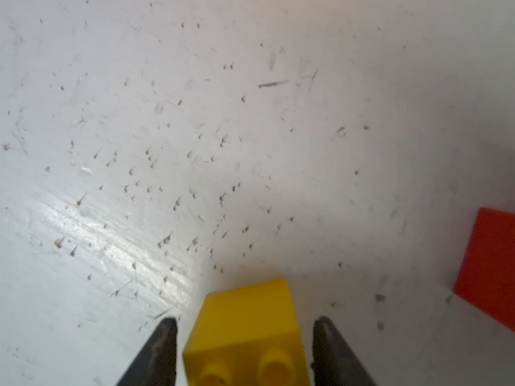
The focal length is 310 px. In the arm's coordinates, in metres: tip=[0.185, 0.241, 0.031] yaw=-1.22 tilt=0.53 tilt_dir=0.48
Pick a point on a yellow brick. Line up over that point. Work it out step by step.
Yellow brick: pixel (245, 369)
Going straight down, the gripper lands at: (247, 334)
Error right in the image ≈ 0.001 m
Error up in the image ≈ 0.001 m
Image right, in the arm's axes = (cos(yaw), sin(yaw)) = (cos(-1.22), sin(-1.22)) = (0.344, -0.939)
Image up, in the arm's axes = (-sin(yaw), cos(yaw)) = (0.939, 0.344)
Move = error right · image right + error up · image up = 0.001 · (0.344, -0.939) + 0.001 · (0.939, 0.344) = (0.001, -0.001) m
Target = tip + move = (0.185, 0.241) + (0.001, -0.001) = (0.186, 0.240) m
Distance to move = √(0.001² + (-0.001)²) = 0.001 m
Lined up before moving (within 0.02 m)? 0.001 < 0.02, so yes
